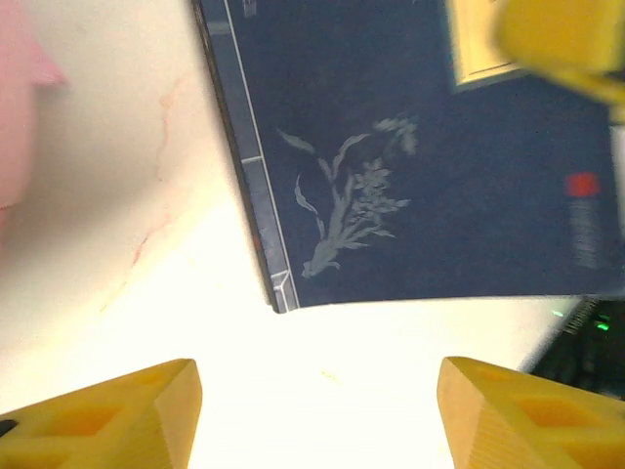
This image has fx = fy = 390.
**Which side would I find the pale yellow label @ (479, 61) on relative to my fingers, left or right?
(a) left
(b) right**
(b) right

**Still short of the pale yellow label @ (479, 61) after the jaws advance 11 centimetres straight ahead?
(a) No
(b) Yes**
(a) No

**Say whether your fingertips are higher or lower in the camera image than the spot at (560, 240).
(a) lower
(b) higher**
(a) lower

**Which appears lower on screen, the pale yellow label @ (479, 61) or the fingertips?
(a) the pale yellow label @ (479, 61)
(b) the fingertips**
(b) the fingertips

